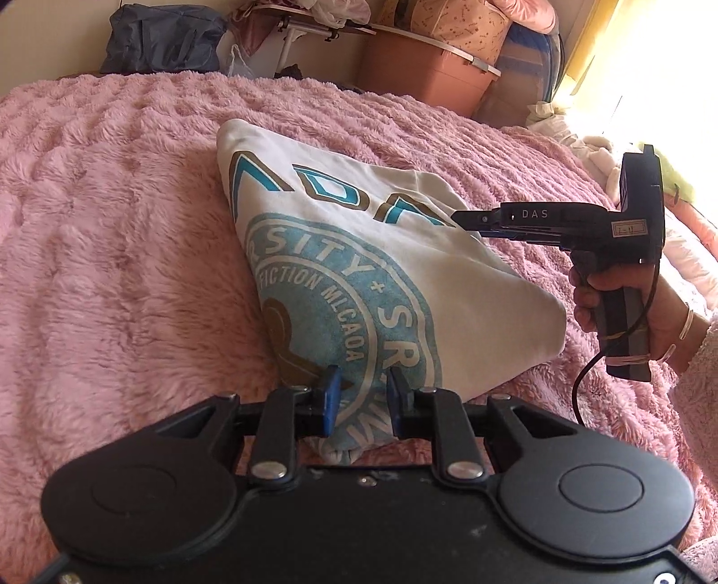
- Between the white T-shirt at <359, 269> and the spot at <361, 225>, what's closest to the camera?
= white T-shirt at <359, 269>
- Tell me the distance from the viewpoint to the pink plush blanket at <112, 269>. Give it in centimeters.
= 18.3
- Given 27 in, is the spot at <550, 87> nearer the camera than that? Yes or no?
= no
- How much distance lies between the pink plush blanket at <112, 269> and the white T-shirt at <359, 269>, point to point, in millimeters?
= 174
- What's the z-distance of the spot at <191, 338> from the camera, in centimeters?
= 17.6
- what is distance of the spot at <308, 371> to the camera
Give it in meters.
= 0.153
